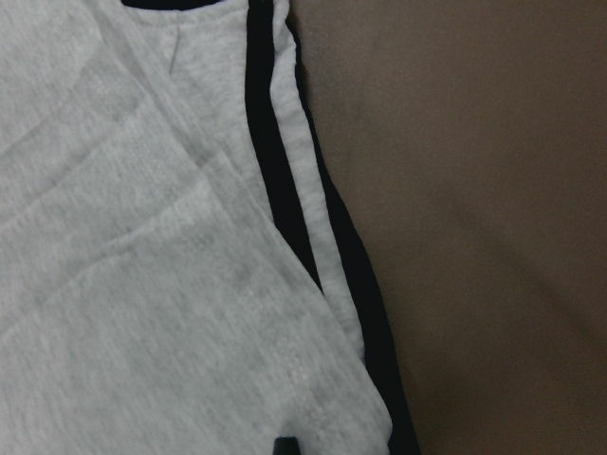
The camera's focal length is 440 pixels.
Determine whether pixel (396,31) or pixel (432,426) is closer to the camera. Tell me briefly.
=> Pixel (432,426) is nearer the lens.
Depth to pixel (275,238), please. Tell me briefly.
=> Somewhere near 15.9 cm.
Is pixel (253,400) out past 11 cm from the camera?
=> Yep
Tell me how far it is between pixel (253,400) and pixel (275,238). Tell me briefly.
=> My estimate is 5.7 cm.
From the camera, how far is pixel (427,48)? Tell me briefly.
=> Around 16.7 cm.
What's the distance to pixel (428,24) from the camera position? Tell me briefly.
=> 16.9 cm.
